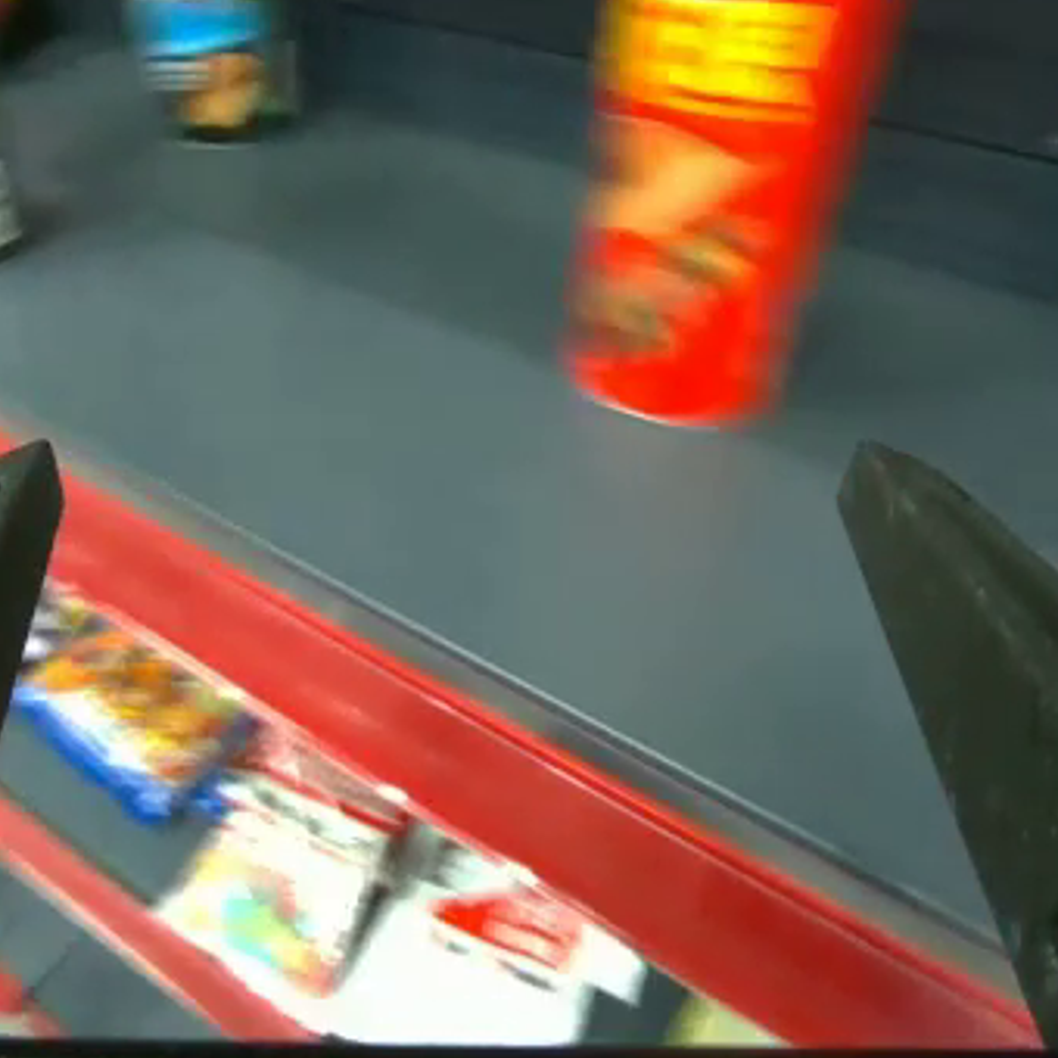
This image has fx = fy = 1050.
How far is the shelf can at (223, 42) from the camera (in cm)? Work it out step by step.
Real span: about 7.5 cm
Edges: (140, 52), (295, 34)
Apparent span = sqrt((295 - 140)^2 + (52 - 34)^2) = 156 px
Distance from the camera = focal length * real span / apparent span = 1050 * 7.5 / 156 = 50.5 cm
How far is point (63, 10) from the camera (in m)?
0.66
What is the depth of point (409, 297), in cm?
42.0
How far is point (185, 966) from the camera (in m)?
0.66
